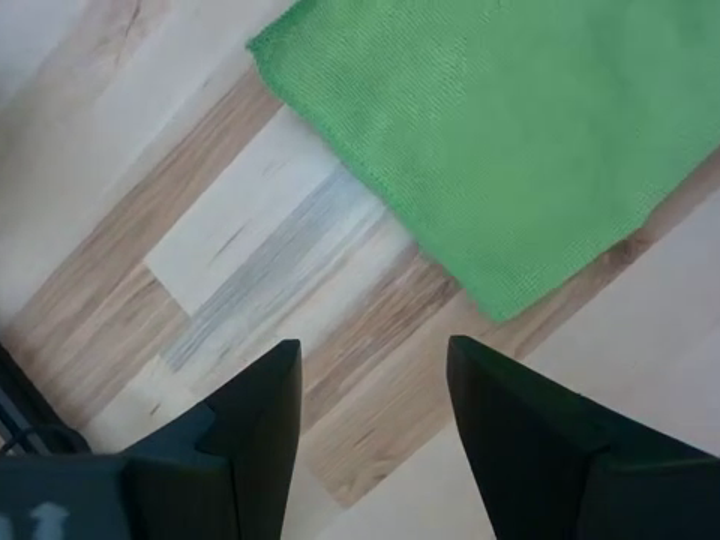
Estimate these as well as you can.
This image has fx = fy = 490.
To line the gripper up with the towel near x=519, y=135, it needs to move 0.081 meters right.
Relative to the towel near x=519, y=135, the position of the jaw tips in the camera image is lower.
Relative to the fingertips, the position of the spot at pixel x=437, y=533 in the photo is lower.
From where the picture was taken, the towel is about 0.230 meters away.
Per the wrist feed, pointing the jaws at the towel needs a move up.
